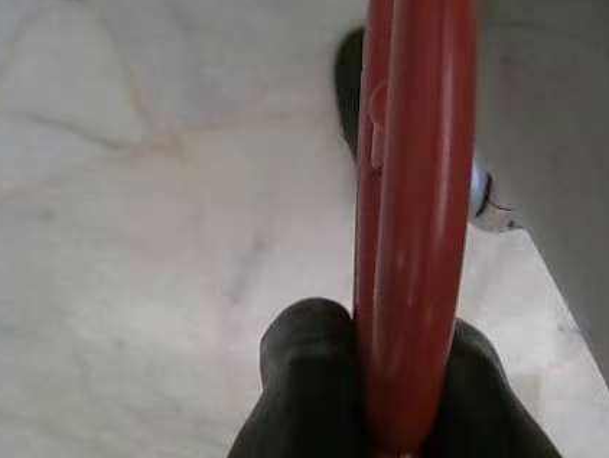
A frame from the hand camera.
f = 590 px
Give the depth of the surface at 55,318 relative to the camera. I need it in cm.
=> approx. 62.9 cm
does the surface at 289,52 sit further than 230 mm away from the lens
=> yes
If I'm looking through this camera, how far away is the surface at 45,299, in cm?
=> approx. 62.5 cm
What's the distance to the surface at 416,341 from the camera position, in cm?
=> approx. 6.1 cm
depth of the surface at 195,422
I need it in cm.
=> approx. 64.3 cm
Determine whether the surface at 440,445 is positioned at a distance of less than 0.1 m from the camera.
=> yes
